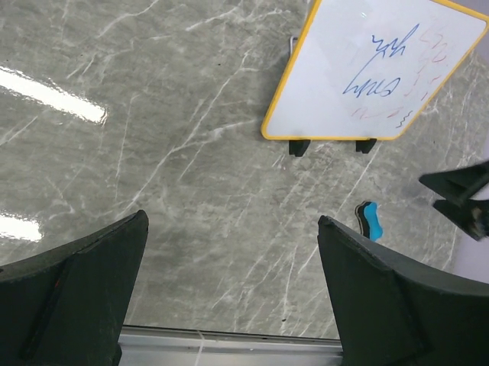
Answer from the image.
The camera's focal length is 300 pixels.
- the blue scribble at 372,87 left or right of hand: right
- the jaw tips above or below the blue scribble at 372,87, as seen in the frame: below
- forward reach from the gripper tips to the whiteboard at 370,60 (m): 0.28
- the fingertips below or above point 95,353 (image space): above
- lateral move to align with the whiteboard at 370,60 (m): 0.16 right
